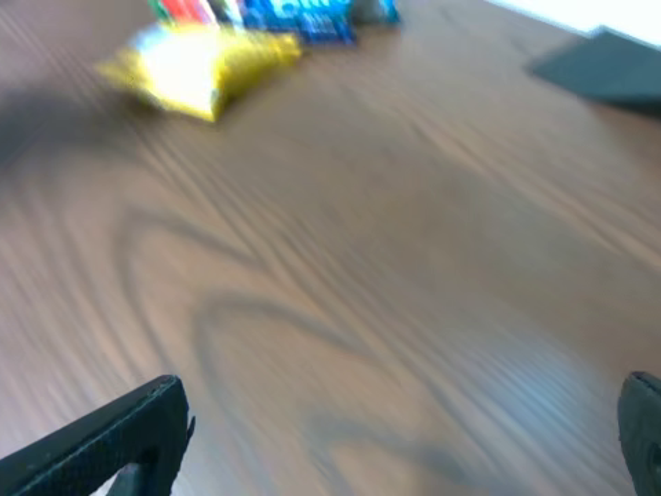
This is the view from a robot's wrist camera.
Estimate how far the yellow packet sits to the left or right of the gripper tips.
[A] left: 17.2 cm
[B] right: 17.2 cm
A
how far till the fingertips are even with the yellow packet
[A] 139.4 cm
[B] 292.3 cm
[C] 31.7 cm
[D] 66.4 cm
C
